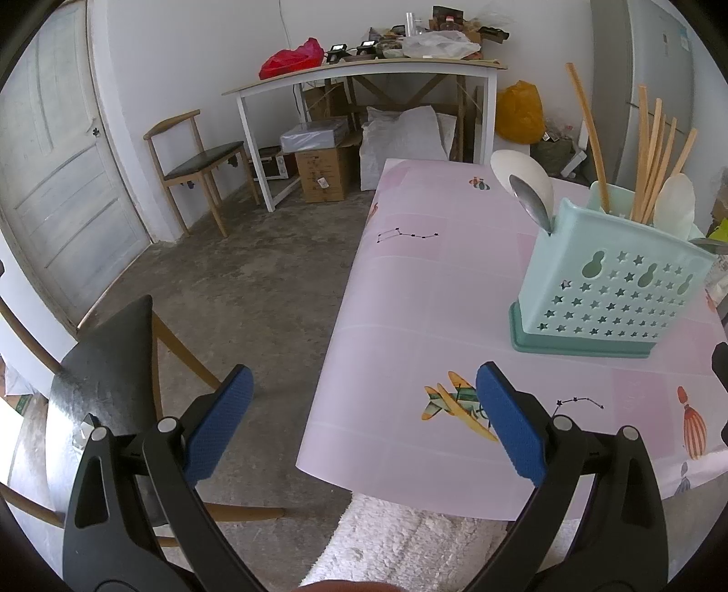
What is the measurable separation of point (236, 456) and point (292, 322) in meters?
0.47

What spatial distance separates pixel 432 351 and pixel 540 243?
0.13 meters

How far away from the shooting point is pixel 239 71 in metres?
1.41

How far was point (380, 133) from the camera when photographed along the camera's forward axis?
4.243ft

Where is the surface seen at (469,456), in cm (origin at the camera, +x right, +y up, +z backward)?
(7.4, -11.8, -16.3)

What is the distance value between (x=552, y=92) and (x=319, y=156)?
1.81 meters

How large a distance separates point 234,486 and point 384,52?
64.51 inches

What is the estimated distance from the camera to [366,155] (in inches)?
53.31

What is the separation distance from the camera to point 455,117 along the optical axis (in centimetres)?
128.3

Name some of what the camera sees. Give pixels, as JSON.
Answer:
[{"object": "dark-seated wooden chair", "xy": [109, 364]}, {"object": "holder", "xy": [610, 292]}, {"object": "white side table", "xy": [364, 73]}]

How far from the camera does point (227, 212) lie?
5.142ft

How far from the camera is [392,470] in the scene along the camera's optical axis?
0.542 ft

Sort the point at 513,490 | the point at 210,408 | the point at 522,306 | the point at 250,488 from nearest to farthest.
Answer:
the point at 210,408
the point at 513,490
the point at 522,306
the point at 250,488

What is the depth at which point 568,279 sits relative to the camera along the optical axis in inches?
6.20

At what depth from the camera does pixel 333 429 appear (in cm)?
19.3

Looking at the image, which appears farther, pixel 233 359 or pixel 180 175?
pixel 180 175

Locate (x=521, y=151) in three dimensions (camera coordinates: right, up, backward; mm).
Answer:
(996, 882, -1416)

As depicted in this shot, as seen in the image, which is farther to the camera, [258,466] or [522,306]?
[258,466]
